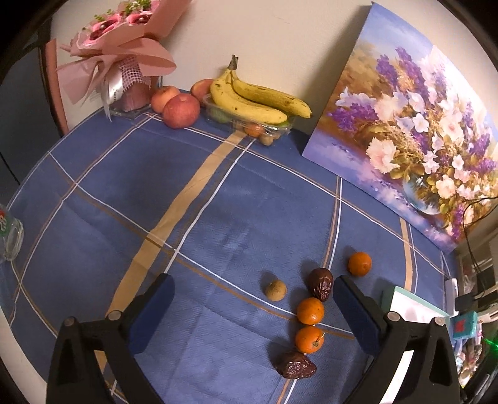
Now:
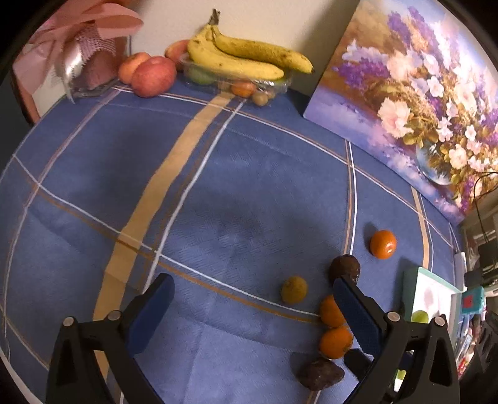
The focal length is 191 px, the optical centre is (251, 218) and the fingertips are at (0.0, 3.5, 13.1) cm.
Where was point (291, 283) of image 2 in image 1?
[273, 283]
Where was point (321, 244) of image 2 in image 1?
[304, 258]
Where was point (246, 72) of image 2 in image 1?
[256, 117]
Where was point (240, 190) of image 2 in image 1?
[242, 212]
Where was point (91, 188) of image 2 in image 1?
[125, 197]
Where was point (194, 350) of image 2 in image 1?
[191, 328]
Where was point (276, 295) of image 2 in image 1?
[262, 293]
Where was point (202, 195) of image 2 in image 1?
[213, 213]
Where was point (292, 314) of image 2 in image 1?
[274, 310]
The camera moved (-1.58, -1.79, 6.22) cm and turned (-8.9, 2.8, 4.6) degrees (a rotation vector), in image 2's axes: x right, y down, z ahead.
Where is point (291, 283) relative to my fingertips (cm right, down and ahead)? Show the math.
Match in image 1: (273, 283)
Lens distortion: small
Corrected for the turn = (273, 283) rotated by (8.9, -2.8, -4.6) degrees = (267, 250)
Parallax in y = 250 − 283 = -33 px
Pixels from centre = 250 − 218 = 32 px
Depth = (focal length × move down − pixels from centre × move ahead) ÷ parallax = (191 × (-1.79) − 32 × 6.22) ÷ (-33) = (-341.89 − 199.04) ÷ (-33) = -540.93 ÷ (-33) = 16.4 cm
Right of the camera ≈ 3.6 cm
Down from the camera ≈ 5.9 cm
From the fingertips = (right, down, depth) − fingertips = (3.6, 5.9, 16.4) − (0.0, 3.5, 13.1) = (3.6, 2.4, 3.3) cm
Between the fingers? no
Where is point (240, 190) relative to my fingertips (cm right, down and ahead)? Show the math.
Match in image 1: (242, 212)
Lens distortion: small
Corrected for the turn = (242, 212) rotated by (8.9, -2.8, -4.6) degrees = (231, 183)
Parallax in x = 231 − 240 = -9 px, too small to triangulate
Depth ≈ 20.2 cm
Right of the camera = (x − centre x) × depth ÷ focal length = (240 − 251) × 20.2 ÷ 191 = -1.2 cm
Down from the camera = (y − centre y) × depth ÷ focal length = (190 − 218) × 20.2 ÷ 191 = -3.0 cm
From the fingertips = (right, down, depth) − fingertips = (-1.2, -3.0, 20.2) − (0.0, 3.5, 13.1) = (-1.2, -6.5, 7.1) cm
Between the fingers? no
